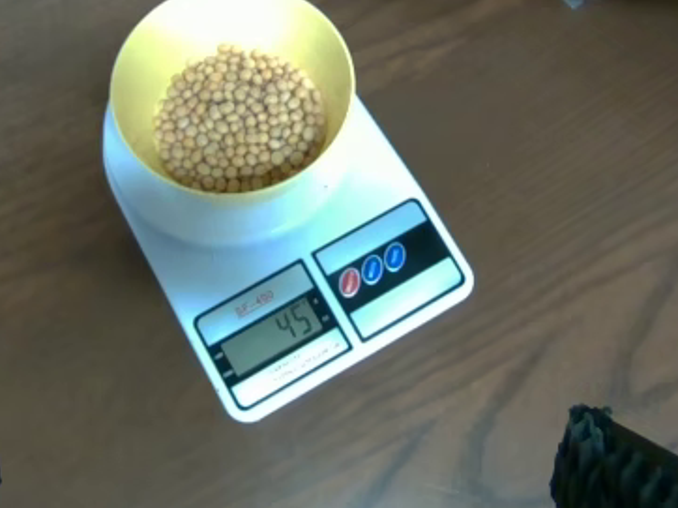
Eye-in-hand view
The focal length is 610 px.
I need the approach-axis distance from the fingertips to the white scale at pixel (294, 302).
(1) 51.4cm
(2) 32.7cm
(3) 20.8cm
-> 3
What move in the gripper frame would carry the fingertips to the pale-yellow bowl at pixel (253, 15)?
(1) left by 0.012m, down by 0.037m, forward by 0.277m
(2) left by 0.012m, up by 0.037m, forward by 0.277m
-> 2
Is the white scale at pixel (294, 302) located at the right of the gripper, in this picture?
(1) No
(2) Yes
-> 2
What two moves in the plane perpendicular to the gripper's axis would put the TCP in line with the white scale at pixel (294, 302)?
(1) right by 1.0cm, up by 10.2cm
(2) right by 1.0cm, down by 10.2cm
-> 2
